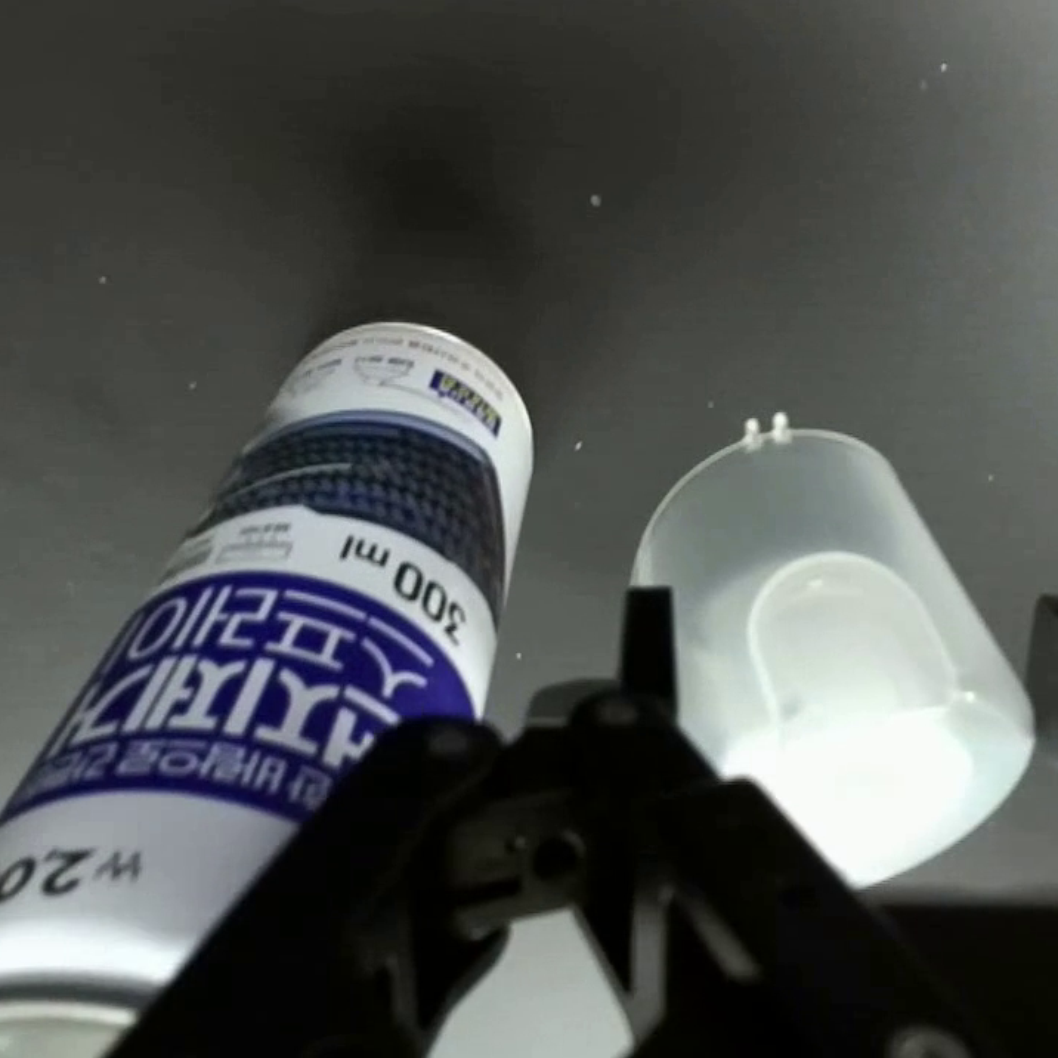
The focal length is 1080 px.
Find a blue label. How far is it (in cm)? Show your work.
Pixel: (266, 668)
Edge pixels: (77, 698), (469, 694)
Size in pixels = √((469 − 77)² + (698 − 694)²) = 392 px
True size ≈ 5.2 cm
Depth = focal length × true size / size in pixels = 1080 × 5.2 / 392 = 14.3 cm
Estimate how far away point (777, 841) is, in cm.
9.3
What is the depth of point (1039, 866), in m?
0.362
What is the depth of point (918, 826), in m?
0.176
